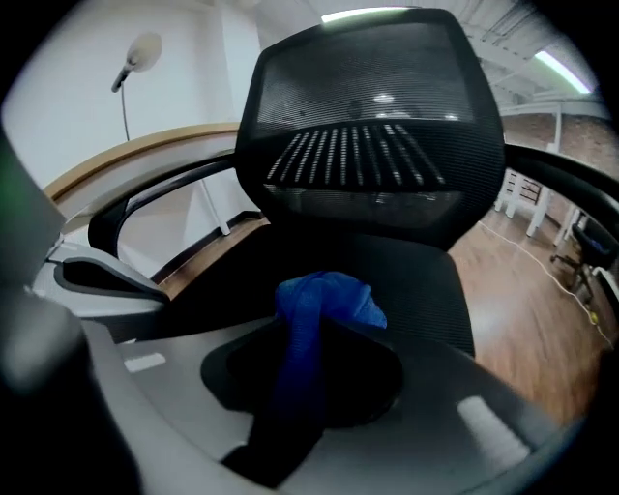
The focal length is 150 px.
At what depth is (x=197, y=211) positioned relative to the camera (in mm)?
1146

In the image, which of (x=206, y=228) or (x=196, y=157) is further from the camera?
(x=206, y=228)

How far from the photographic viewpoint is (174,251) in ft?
3.37

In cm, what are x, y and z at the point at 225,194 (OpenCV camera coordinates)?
(-82.3, -51.4, 135.7)

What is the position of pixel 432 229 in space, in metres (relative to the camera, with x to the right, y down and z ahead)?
(0.229, -0.027, 0.215)

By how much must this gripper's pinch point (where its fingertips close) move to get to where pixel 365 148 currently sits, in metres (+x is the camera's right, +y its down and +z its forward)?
(0.102, -0.207, 0.094)

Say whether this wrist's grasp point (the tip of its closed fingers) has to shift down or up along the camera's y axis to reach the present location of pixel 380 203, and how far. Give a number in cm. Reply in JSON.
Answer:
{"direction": "up", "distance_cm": 12.6}

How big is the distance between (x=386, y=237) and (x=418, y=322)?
184 millimetres

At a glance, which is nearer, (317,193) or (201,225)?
(317,193)

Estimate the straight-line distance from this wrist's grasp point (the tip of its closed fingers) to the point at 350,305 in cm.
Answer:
4.3

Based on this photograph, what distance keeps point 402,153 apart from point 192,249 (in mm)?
1568

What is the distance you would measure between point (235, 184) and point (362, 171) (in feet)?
5.06

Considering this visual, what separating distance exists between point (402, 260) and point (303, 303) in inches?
8.62

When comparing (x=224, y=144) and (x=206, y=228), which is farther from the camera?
(x=206, y=228)

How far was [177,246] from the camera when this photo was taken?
1043 millimetres

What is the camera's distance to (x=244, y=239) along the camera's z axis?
14.73 inches

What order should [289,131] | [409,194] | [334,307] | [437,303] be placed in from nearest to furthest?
1. [334,307]
2. [437,303]
3. [409,194]
4. [289,131]

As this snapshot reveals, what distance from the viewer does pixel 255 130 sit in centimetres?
25.9

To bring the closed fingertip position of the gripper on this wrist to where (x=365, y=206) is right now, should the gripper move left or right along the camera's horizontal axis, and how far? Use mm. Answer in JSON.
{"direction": "right", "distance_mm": 118}

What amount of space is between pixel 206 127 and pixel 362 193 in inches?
16.49

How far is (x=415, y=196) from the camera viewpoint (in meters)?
0.19

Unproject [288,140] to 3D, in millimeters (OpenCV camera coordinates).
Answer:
(-33, -201, 247)

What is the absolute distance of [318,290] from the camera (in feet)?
0.35

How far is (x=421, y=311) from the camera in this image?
0.15 meters

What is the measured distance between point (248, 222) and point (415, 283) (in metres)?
1.62

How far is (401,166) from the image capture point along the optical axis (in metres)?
0.18

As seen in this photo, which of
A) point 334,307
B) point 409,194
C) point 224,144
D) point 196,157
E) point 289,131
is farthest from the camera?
point 224,144
